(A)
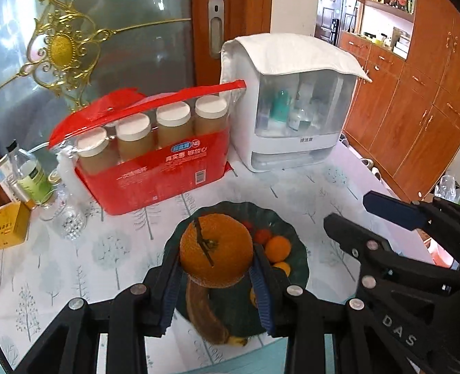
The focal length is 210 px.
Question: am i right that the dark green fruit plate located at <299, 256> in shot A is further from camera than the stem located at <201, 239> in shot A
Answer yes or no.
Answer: Yes

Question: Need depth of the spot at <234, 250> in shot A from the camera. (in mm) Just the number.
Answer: 98

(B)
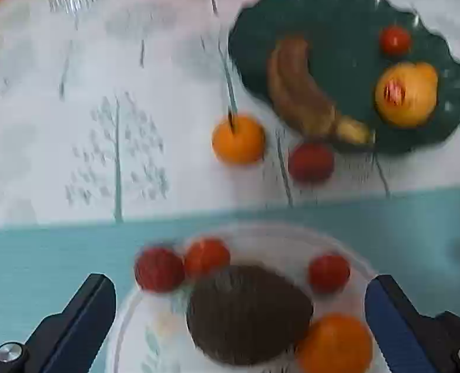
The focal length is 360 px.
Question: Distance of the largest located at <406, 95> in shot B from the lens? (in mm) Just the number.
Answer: 255

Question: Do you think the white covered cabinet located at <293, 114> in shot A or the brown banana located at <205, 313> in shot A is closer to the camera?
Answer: brown banana

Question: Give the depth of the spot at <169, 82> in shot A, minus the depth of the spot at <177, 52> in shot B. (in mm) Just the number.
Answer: 121

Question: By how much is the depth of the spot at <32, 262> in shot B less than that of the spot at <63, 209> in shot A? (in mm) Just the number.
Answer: 88

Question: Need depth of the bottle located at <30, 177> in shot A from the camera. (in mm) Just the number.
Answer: 319

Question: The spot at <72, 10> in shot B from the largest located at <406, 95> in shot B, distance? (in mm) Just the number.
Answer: 401

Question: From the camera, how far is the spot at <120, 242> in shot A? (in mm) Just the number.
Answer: 360

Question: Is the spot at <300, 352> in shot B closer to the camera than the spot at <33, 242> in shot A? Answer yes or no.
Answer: Yes

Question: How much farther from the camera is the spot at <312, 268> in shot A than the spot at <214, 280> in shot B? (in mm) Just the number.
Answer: 158

